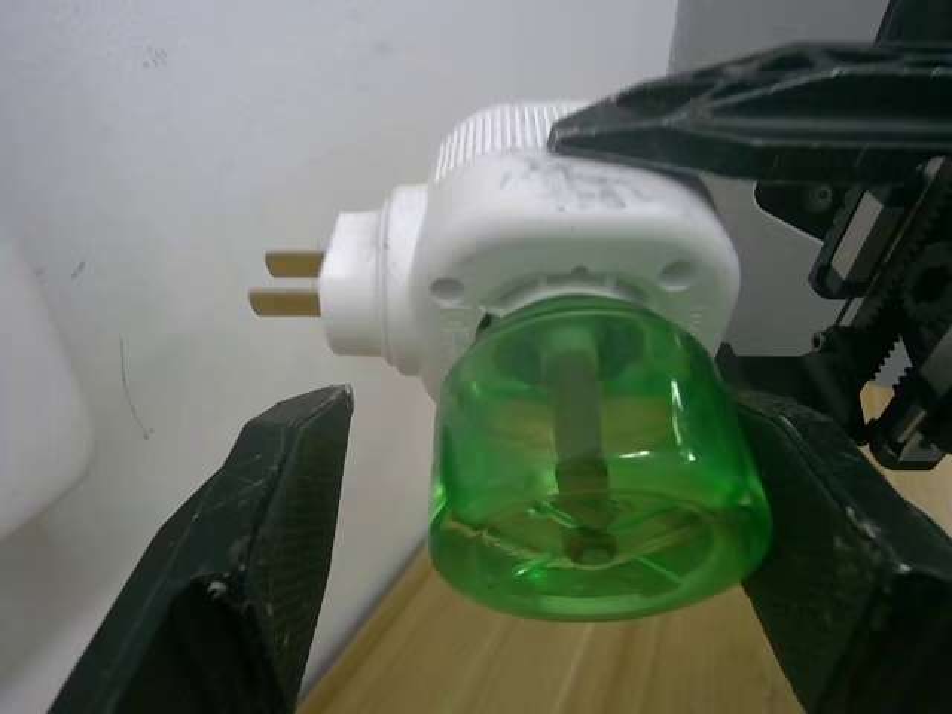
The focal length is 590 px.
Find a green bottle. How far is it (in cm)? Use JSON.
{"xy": [600, 497], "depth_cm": 6.9}
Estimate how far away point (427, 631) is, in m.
0.287
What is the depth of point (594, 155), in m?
0.085
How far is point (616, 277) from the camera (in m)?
0.085
